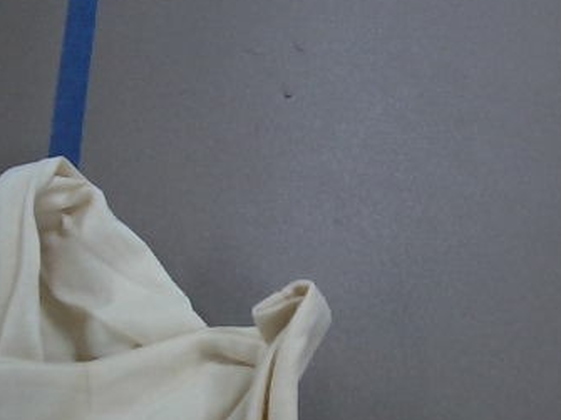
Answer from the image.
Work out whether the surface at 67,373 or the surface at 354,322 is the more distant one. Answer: surface at 354,322
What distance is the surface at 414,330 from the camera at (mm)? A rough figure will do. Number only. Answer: 248
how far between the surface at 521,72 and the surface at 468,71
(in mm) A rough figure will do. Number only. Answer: 22
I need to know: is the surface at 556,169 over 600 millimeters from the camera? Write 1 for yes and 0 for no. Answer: 0
